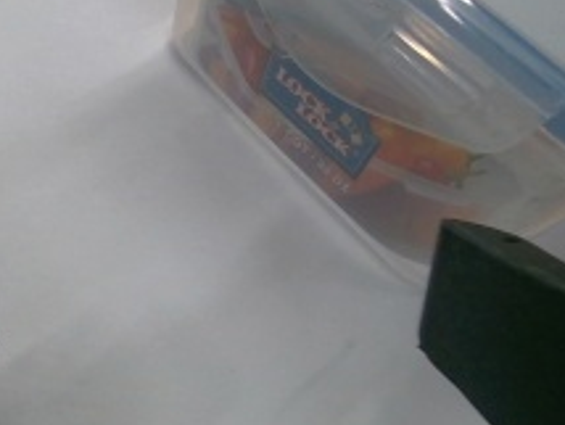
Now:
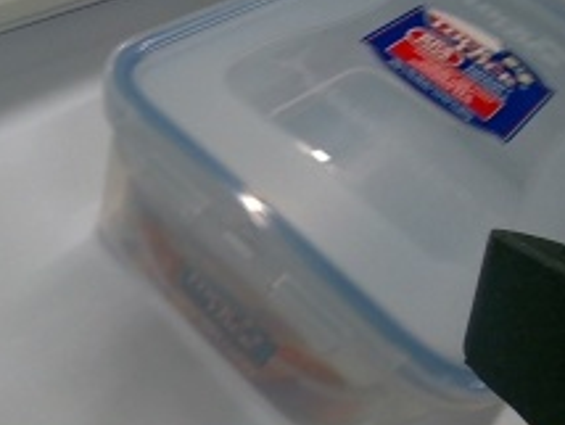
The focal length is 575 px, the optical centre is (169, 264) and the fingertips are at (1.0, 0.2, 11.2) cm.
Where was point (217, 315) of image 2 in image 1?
[308, 117]
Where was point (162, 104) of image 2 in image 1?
out of view
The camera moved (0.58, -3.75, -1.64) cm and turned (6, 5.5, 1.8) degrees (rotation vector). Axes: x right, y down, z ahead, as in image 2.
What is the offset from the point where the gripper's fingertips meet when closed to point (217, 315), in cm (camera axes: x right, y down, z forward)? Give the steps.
Same point in image 1: (308, 117)
Lens distortion: small
With the camera's turn undone = (308, 117) rotated by (-6, -5.5, -1.8) degrees = (245, 178)
Parallax in y = 178 - 315 = -137 px
Pixels from centre = 178 - 264 = -86 px
Depth = (focal length * move down - pixels from centre * move ahead) / parallax = (575 * (-3.75) - (-86) * (-1.64)) / (-137) = (-2156.25 - 141.04) / (-137) = -2297.29 / (-137) = 16.8 cm
Right of the camera = (x - centre x) * depth / focal length = (217 - 169) * 16.8 / 575 = 1.4 cm
Down from the camera = (y - centre y) * depth / focal length = (315 - 264) * 16.8 / 575 = 1.5 cm
Offset = (right, down, depth) - fingertips = (1.4, 1.5, 16.8) - (1.0, 0.2, 11.2) = (0.4, 1.3, 5.6) cm
Is that point where the fingertips would close? no
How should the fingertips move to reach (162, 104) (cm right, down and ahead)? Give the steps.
Same point in image 1: out of view, so can't triangulate
Depth ~ 14.0 cm
Right of the camera = (x - centre x) * depth / focal length = (162 - 169) * 14.0 / 575 = -0.2 cm
Down from the camera = (y - centre y) * depth / focal length = (104 - 264) * 14.0 / 575 = -3.9 cm
Offset = (right, down, depth) - fingertips = (-0.2, -3.9, 14.0) - (1.0, 0.2, 11.2) = (-1.2, -4.1, 2.8) cm
Is that point where the fingertips would close? no
